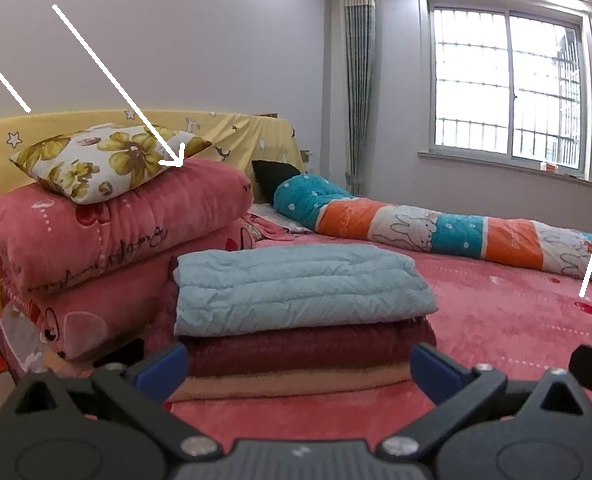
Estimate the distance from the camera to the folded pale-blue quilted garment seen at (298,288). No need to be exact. 0.5 m.
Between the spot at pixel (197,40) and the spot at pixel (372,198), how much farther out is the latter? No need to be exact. 1.3 m.
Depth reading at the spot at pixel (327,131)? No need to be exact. 2.6 m.
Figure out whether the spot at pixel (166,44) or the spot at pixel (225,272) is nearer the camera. The spot at pixel (225,272).
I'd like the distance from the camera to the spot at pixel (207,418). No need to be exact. 0.4 m.
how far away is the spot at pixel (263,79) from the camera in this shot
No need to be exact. 1.8 m.
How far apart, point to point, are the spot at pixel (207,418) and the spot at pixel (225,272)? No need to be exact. 0.2 m.
